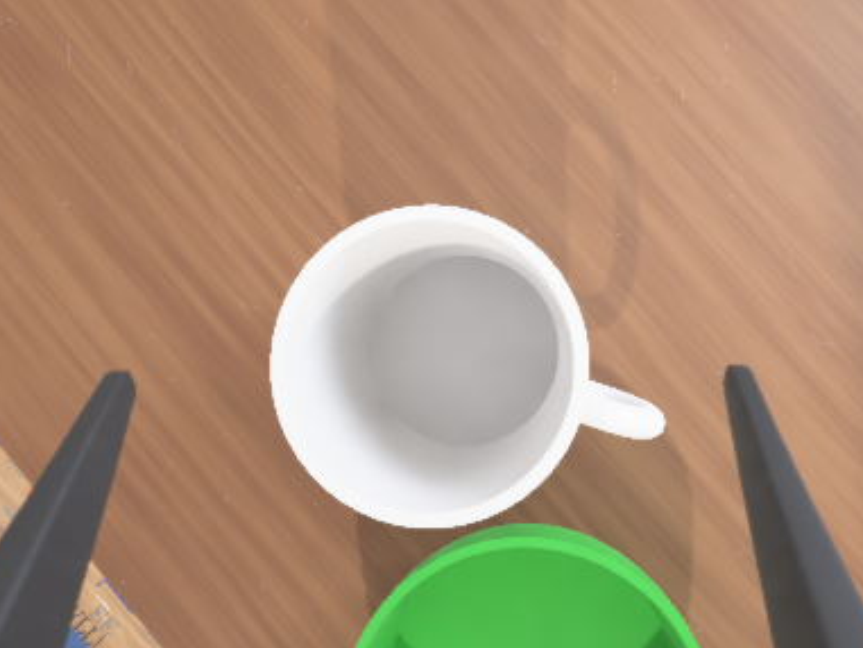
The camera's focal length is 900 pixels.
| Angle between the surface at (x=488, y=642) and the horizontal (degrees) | 0 |
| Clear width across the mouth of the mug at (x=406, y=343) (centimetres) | 8.8 |
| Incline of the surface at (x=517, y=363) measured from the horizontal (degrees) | 0 |
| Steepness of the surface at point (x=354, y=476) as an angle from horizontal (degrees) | 88 |
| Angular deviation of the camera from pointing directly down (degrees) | 7 |
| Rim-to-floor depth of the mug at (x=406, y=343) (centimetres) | 11.5 |
